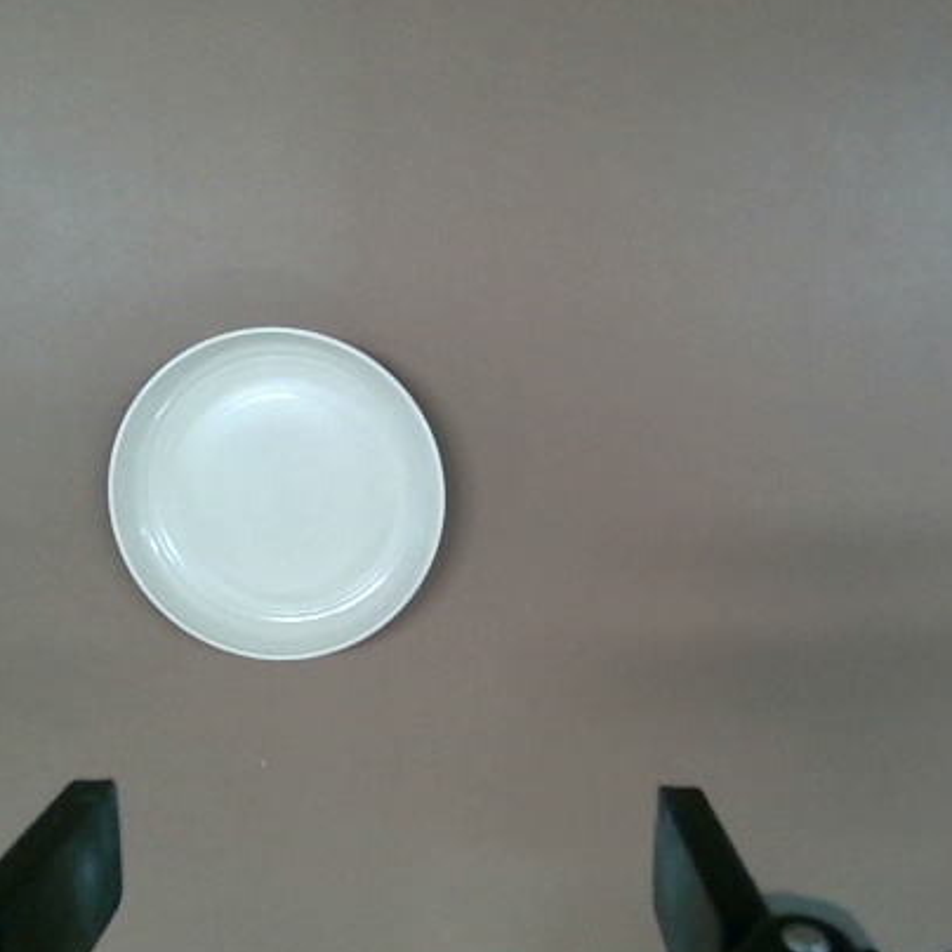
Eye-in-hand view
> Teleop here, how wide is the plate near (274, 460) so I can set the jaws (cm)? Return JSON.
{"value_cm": 19.8}
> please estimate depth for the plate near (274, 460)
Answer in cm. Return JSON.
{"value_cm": 55.2}
